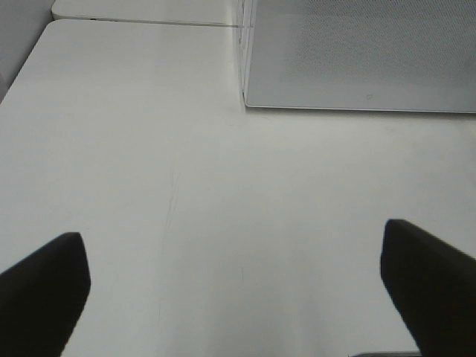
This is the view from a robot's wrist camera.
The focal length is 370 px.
The remaining forward travel before the fingers are even with the microwave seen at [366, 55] is 37.4 cm.
To be in line with the microwave, the fingertips should slide 16.7 cm to the right.
Relative to where the jaws point in the wrist view, the microwave is 3.4 cm up.
